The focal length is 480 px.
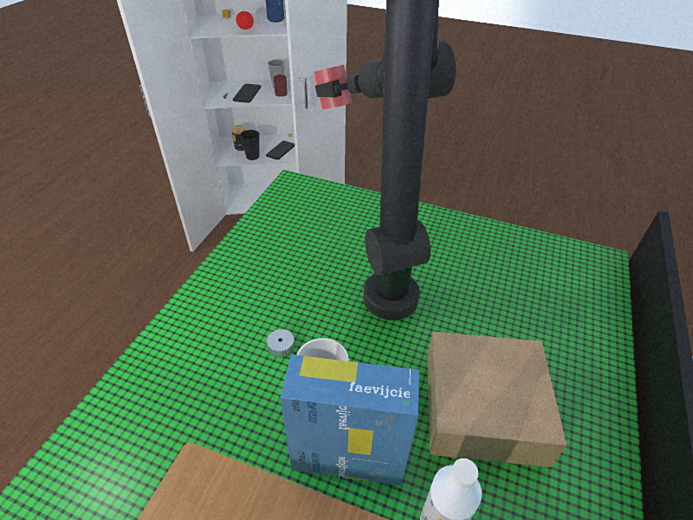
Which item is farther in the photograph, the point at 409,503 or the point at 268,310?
the point at 268,310

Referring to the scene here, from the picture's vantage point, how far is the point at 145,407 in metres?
0.814

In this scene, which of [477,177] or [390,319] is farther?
[477,177]

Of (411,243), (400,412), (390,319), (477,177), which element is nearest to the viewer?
(400,412)

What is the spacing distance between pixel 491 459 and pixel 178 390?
0.541m

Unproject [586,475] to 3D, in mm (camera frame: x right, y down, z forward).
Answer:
(376, 337, 743)

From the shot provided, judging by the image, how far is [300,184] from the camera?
4.239 feet

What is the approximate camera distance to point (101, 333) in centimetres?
175.0

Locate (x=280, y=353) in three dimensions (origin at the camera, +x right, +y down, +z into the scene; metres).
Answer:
(-0.123, 0.173, 0.883)

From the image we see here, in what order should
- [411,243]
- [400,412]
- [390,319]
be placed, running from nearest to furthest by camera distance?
[400,412]
[411,243]
[390,319]

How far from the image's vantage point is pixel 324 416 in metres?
0.607

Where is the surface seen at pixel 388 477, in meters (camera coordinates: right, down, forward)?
(0.063, 0.325, 0.711)

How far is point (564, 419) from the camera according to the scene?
81.1 cm

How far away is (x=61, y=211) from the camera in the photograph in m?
2.253

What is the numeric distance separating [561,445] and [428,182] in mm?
1900

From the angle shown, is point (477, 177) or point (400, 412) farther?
point (477, 177)

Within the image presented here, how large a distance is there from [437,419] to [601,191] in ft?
7.065

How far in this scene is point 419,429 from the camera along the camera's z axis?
31.23 inches

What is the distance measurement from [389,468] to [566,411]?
0.346 m

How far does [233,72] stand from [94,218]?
37.05 inches

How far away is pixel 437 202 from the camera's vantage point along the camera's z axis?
2350 mm

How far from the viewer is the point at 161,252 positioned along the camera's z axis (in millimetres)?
2062

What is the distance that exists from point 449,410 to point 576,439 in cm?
23.6
